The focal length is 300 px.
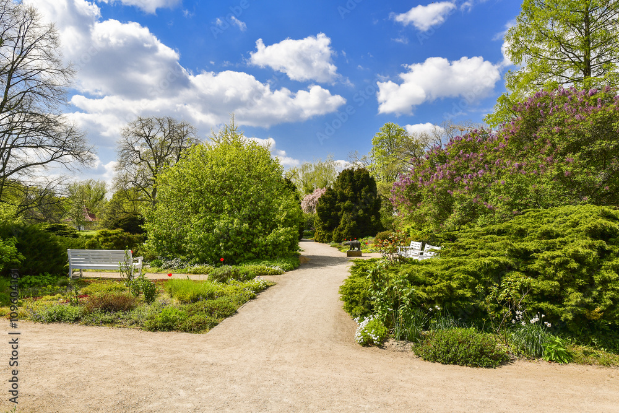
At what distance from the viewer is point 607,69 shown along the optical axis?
1304 centimetres

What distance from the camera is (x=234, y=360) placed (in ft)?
13.2

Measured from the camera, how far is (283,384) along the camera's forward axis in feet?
11.0

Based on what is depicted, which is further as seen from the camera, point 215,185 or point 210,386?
point 215,185

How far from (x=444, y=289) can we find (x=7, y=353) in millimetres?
6144

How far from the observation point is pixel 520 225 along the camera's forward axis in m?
6.15

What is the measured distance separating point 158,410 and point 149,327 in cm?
292

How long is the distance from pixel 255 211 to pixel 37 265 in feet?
22.5

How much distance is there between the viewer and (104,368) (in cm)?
354

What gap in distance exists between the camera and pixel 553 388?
11.3 ft

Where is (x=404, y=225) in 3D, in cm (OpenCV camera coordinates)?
(415, 81, 1306)

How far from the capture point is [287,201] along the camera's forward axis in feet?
40.6

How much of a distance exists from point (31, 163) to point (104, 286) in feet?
41.7

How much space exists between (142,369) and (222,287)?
3941 millimetres

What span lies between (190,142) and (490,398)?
2761 cm

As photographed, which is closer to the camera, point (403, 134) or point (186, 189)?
point (186, 189)

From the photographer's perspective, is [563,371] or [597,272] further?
[597,272]

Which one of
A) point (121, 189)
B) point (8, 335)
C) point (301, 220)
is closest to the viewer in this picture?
point (8, 335)

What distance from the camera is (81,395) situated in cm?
294

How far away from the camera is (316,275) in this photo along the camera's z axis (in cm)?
991

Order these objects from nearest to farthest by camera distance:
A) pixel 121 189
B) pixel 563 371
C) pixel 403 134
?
pixel 563 371
pixel 121 189
pixel 403 134

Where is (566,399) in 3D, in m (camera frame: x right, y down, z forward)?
(2.75, 2.06, 3.19)

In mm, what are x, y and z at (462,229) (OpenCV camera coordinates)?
(4588, 686, 8953)
